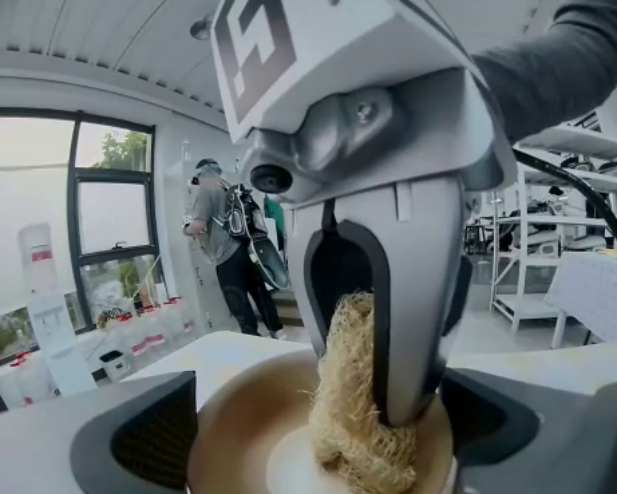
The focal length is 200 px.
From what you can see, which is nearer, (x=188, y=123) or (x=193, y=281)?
(x=193, y=281)

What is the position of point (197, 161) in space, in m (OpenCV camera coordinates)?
(-1.171, -0.926, 1.983)

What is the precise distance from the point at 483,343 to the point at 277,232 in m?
3.04

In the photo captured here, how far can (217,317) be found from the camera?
200.8 centimetres

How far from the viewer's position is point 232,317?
2182 millimetres

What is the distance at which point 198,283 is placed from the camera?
1886 mm

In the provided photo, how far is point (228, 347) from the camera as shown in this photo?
0.24 meters

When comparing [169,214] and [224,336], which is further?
[169,214]

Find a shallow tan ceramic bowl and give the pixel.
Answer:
(256, 466)

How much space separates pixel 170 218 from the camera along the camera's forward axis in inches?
77.12

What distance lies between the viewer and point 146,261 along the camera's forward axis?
2018 mm

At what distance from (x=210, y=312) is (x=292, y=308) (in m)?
0.95

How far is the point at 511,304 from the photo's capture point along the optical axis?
1.52 metres

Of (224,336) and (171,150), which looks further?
(171,150)

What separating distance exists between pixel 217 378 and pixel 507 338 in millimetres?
2172

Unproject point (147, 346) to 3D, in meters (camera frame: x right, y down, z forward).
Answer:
(-1.502, 0.849, 1.463)

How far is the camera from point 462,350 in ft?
3.95

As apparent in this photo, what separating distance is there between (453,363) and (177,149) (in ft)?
9.94
